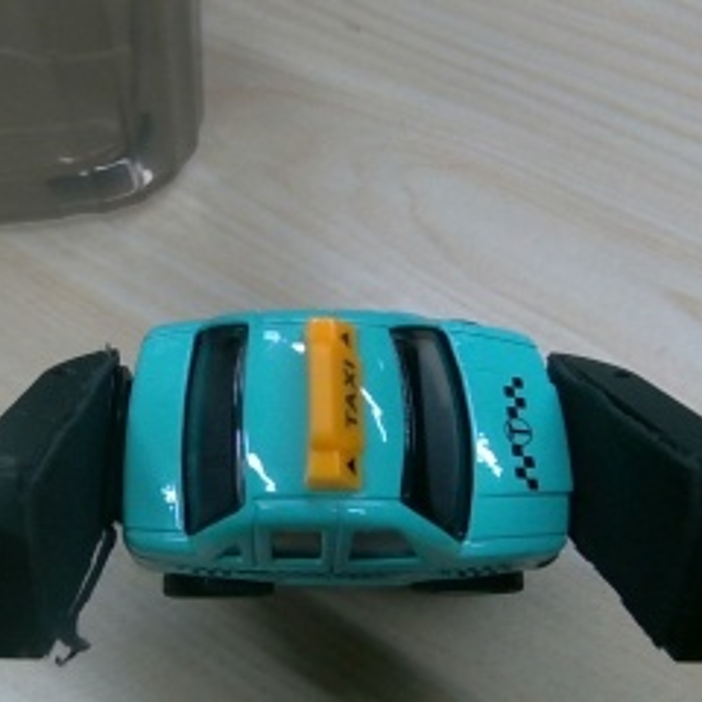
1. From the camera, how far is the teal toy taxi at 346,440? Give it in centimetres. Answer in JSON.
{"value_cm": 7.5}
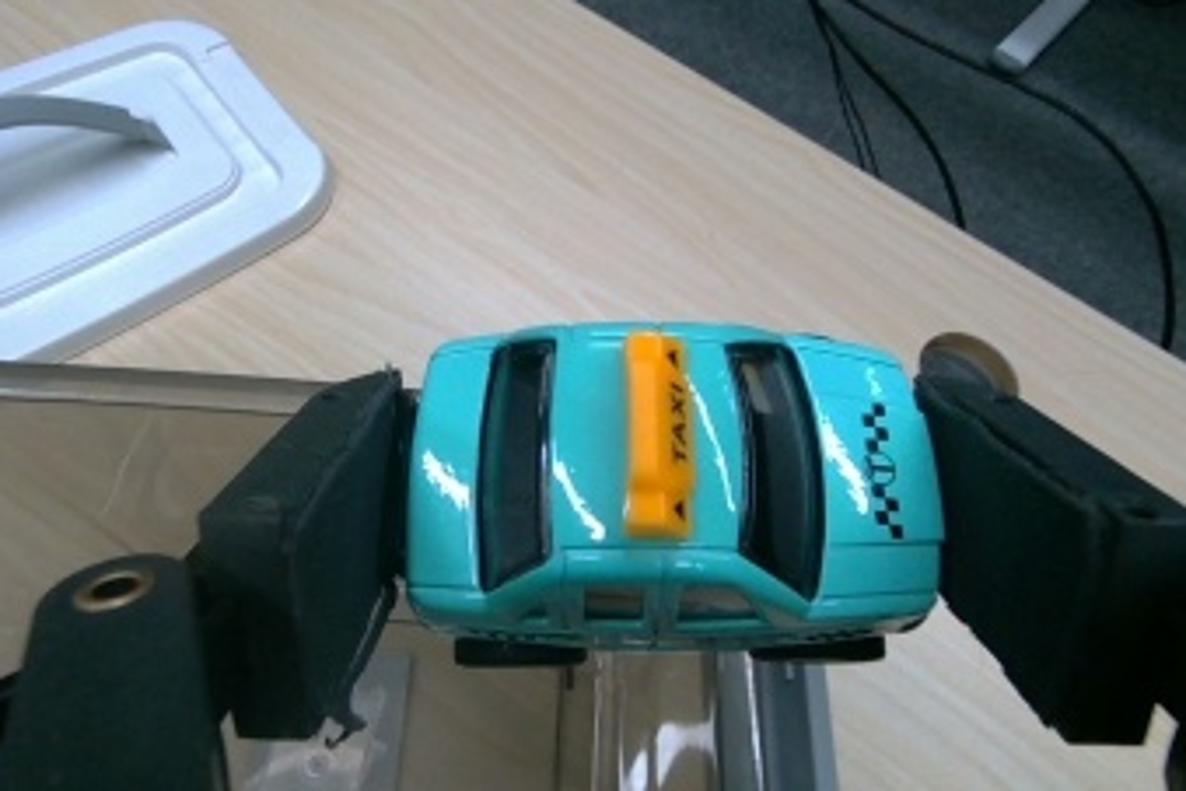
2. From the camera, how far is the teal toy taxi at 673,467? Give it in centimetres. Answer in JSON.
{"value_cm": 7.6}
